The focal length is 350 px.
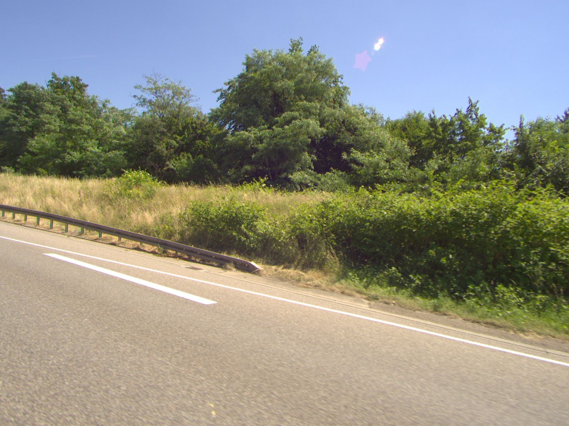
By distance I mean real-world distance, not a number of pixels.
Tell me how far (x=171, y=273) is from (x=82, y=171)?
1296 inches

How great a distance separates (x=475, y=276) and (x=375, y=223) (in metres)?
2.97

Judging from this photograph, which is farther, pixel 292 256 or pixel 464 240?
pixel 292 256

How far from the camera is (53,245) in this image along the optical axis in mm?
11232

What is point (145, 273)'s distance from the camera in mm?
8499

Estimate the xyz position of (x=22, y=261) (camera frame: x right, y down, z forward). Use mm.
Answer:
(-6033, 1076, 7802)

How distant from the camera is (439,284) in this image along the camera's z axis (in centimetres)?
915

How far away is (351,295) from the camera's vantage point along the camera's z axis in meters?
8.98

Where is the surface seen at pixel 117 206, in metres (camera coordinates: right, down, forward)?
(-9.09, -0.34, 18.74)

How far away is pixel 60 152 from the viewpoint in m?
37.9

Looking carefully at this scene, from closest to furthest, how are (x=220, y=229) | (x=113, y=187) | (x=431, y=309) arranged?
1. (x=431, y=309)
2. (x=220, y=229)
3. (x=113, y=187)

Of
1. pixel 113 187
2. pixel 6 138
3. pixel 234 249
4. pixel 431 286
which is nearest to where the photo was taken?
pixel 431 286

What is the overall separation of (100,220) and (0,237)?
562 centimetres

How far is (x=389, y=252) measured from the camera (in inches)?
458

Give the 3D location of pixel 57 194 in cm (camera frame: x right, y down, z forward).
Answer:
(-1508, -117, 2273)

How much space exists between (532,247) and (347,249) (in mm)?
5214

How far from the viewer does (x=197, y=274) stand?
368 inches

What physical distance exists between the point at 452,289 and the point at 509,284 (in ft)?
5.06

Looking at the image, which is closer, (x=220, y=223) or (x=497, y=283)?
(x=497, y=283)

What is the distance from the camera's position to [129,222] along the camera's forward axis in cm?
1628

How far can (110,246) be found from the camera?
1328 cm

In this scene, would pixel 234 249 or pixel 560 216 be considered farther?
pixel 234 249

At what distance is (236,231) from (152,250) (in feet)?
10.5
